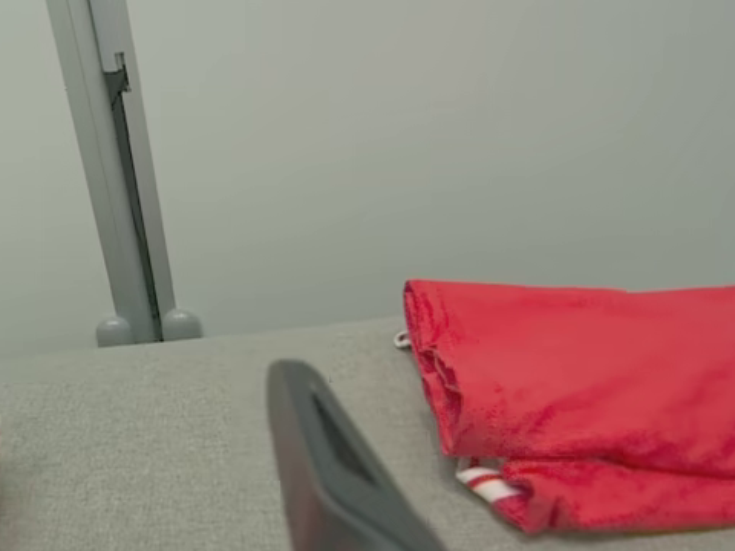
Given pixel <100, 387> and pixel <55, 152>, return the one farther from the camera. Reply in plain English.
Out of pixel <100, 387> and pixel <55, 152>, the one further from the camera is pixel <55, 152>.
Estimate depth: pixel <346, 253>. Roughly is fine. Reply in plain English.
In camera coordinates, pixel <346, 253> has a depth of 0.76 metres.
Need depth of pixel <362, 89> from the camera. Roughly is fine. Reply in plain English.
From where the picture was taken, pixel <362, 89> is about 0.70 metres away.
